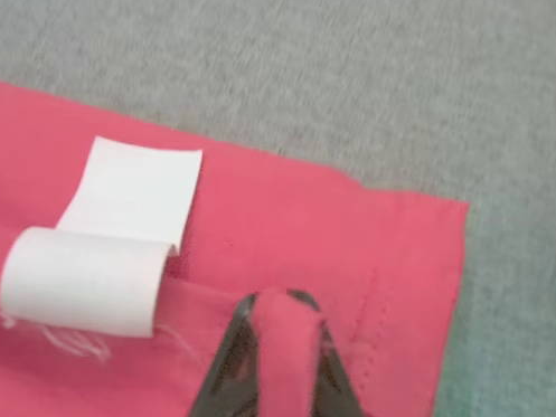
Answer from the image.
Report the depth value at the white label at 102,249.
Answer: Somewhere near 10.7 centimeters.
Report the depth value at the point at 480,305.
Answer: Somewhere near 13.7 centimeters.
Report the depth value at the point at 83,27.
Answer: Somewhere near 18.2 centimeters.
Report the depth value at the point at 405,49.
Answer: Somewhere near 18.4 centimeters.
Report the depth value at the point at 49,62.
Answer: Somewhere near 17.3 centimeters.
Report the depth value at the point at 11,75.
Answer: Somewhere near 16.9 centimeters.
Less than 30 centimeters from the camera: is that where the point at 327,129 is?
Answer: Yes.
